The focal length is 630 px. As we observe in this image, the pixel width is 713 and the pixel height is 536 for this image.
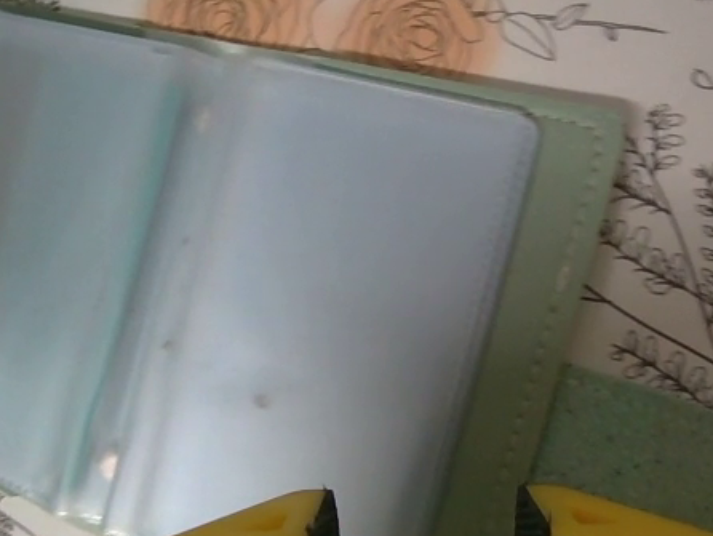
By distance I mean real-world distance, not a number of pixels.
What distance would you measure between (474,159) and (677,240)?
36mm

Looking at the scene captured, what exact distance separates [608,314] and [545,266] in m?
0.013

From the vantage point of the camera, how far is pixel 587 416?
99 mm

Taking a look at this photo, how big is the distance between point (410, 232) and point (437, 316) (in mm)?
15

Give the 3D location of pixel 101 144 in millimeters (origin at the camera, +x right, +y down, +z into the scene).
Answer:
(-51, -25, 132)

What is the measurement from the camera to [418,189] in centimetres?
10.8

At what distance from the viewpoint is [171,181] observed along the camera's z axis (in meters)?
0.125

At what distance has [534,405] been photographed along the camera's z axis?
10.0 cm

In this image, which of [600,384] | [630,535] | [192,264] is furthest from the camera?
[192,264]

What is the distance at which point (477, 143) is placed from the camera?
0.105m

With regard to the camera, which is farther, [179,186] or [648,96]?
[179,186]

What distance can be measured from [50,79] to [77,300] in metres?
0.048

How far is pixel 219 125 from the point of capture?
0.402 feet

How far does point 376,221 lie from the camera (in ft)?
0.360

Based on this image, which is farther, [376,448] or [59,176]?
[59,176]

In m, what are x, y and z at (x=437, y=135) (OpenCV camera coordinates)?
(0.014, -0.023, 0.107)

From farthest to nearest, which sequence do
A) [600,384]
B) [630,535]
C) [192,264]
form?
[192,264] > [600,384] > [630,535]

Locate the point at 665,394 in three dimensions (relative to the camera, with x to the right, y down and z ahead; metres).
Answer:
(0.050, 0.020, 0.095)

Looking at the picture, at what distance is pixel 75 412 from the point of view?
13.0 cm

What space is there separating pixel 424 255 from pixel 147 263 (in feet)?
0.182

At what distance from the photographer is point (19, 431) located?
0.441 feet

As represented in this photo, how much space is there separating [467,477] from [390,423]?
1.6 centimetres

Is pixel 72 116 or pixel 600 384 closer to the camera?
pixel 600 384
